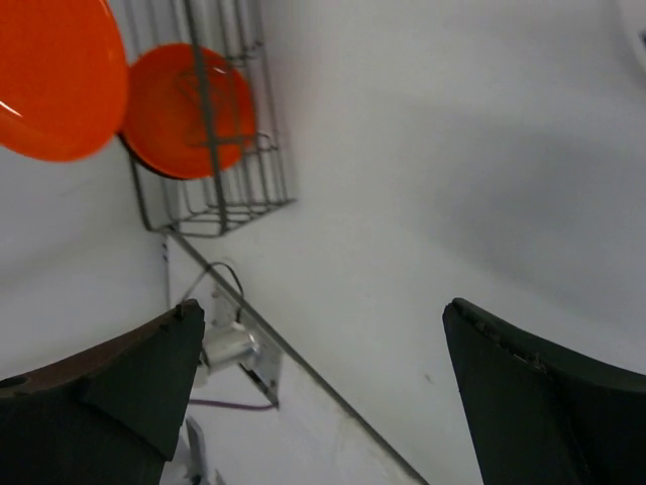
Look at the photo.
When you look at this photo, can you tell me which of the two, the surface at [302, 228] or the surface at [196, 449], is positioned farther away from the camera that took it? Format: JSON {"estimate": "surface at [196, 449]"}
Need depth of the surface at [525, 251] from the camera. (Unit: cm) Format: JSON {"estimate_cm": 27.6}
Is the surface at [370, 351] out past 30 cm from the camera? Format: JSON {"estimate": true}
